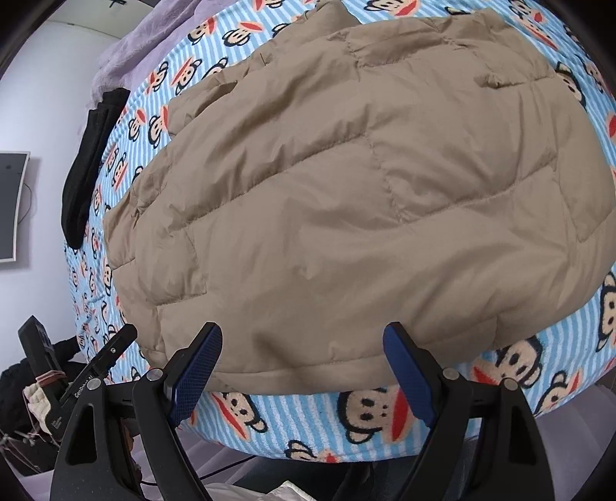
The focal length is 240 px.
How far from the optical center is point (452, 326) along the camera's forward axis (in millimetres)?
108

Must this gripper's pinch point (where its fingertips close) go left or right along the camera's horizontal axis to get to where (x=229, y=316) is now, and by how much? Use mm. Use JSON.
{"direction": "left", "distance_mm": 52}

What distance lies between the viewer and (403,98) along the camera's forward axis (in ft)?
0.35

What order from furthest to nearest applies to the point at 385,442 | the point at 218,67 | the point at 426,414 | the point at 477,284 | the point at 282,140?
the point at 218,67 > the point at 385,442 > the point at 282,140 > the point at 477,284 > the point at 426,414

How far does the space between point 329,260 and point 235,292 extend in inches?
2.63

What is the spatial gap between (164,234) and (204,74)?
0.29 metres

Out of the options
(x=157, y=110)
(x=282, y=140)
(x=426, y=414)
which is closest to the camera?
(x=426, y=414)

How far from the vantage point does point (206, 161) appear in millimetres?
152

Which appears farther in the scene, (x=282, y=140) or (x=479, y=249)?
(x=282, y=140)

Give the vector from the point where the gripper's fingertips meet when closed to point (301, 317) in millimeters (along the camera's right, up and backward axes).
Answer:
(-1, 4, -10)

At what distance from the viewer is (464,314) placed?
0.340 ft

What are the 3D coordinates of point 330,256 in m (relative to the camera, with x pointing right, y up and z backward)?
(0.016, 0.004, -0.129)

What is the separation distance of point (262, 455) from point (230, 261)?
26.0 centimetres

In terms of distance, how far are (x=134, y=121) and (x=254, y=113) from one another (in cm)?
45.0

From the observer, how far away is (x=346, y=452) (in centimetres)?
17.7

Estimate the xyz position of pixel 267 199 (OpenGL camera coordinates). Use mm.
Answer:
(-21, 39, -142)

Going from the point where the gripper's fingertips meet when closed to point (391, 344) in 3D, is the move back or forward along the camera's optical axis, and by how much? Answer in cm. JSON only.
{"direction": "back", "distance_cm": 2.6}

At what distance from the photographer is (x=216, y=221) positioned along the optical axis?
0.16m

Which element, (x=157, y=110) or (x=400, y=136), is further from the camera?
(x=157, y=110)

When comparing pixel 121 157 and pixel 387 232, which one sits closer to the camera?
pixel 387 232

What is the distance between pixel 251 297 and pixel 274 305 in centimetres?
1.6

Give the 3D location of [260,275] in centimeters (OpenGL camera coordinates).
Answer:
(-2.6, -0.8, -14.4)

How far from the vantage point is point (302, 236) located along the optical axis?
0.13 metres

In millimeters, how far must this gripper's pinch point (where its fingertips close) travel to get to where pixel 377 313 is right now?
42

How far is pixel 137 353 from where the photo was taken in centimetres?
35.2

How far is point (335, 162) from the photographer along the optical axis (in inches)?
4.92

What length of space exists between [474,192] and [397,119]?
0.06m
